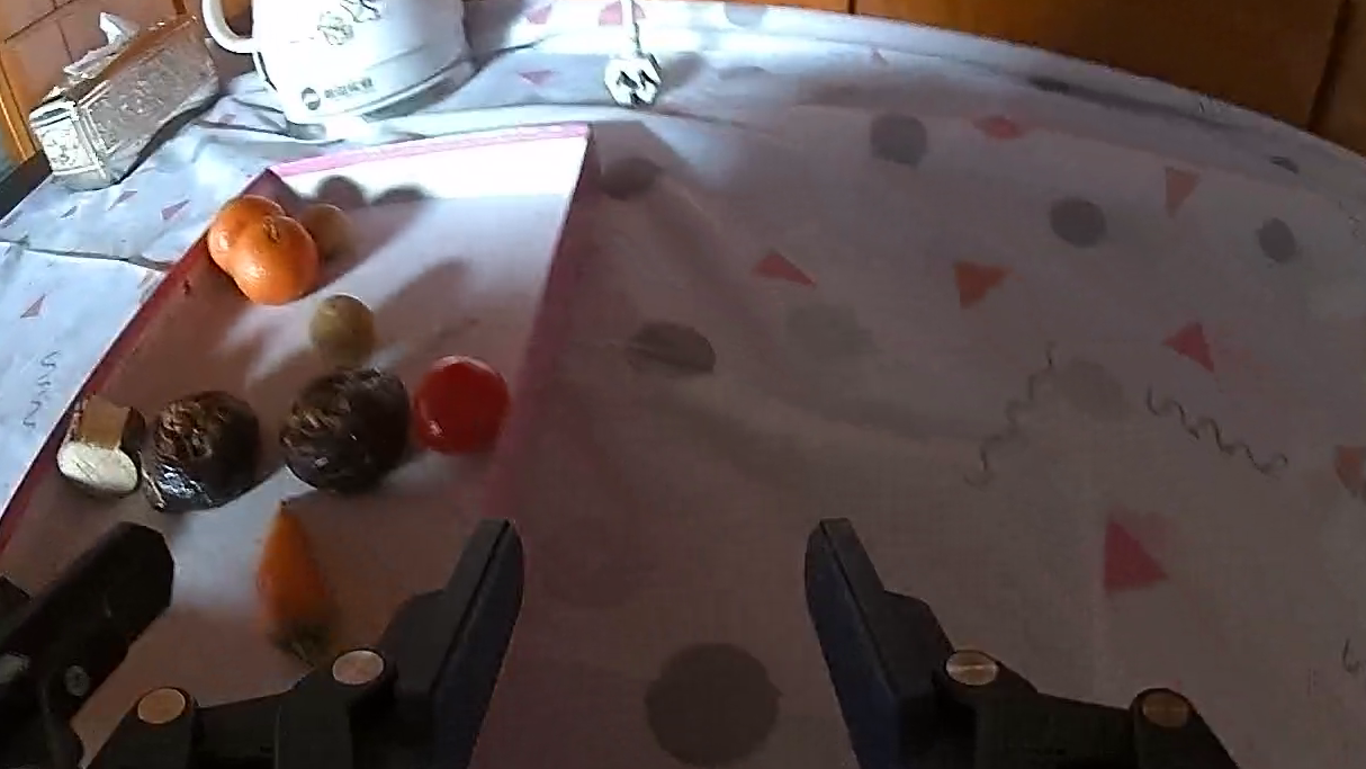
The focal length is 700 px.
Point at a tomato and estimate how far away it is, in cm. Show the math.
Position in the image: (461, 404)
Opposite edges: (461, 356), (461, 455)
Size in pixels = 455 - 356 = 99 px
Real size ≈ 2.9 cm
Distance from the camera = focal length · real size / size in pixels = 700 · 2.9 / 99 = 20.5 cm
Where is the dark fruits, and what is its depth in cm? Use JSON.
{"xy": [343, 413], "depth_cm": 18.7}
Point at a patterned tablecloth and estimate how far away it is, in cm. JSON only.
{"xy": [1072, 374], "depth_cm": 22.2}
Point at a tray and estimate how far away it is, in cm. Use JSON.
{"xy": [555, 284], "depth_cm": 22.6}
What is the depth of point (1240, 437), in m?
0.191
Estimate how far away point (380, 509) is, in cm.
18.9
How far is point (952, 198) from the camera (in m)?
0.304
